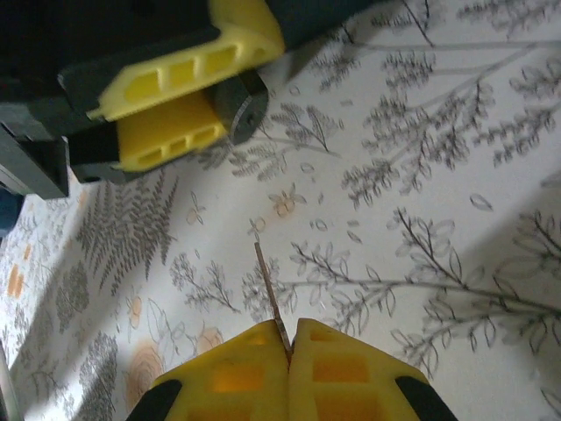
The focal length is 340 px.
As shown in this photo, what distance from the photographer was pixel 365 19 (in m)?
0.126

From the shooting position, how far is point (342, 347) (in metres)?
0.075

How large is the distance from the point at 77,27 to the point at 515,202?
0.350ft

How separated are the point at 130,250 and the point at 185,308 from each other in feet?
0.252

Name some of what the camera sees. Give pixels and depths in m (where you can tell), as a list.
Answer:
- key (270, 290)
- padlock (244, 113): 0.116 m

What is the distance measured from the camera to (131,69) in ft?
0.265

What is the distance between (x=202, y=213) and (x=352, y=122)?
8.8cm

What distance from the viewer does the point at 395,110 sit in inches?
4.32

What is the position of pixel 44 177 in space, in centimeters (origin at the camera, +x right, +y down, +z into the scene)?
(-7.5, -1.0, 10.7)

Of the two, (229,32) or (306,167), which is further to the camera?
(306,167)

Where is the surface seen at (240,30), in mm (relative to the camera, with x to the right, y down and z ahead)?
(-11, -48, 92)

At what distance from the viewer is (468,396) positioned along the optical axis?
8.0 cm

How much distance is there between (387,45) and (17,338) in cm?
44.0

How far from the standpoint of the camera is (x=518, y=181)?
83 millimetres

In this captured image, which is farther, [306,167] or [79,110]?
[306,167]

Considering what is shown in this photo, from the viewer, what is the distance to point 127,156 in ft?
0.394

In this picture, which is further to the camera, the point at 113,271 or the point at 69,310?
the point at 69,310

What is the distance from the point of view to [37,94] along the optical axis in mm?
73
